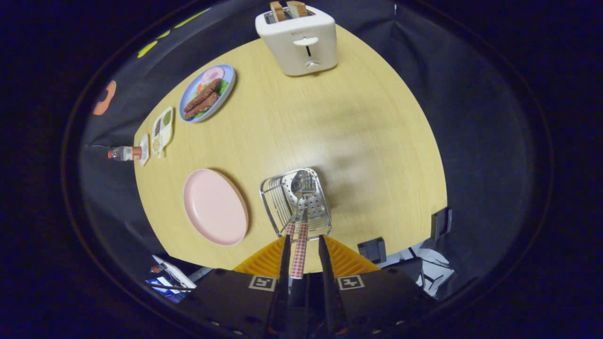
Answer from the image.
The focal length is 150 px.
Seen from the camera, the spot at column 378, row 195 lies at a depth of 0.251 metres.
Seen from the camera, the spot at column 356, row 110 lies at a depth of 0.251 metres.
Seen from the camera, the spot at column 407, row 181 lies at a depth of 0.241 metres.
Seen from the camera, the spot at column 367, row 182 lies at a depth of 0.253 metres.
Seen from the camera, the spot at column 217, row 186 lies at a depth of 0.291 metres.
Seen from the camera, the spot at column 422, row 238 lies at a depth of 0.234 metres.
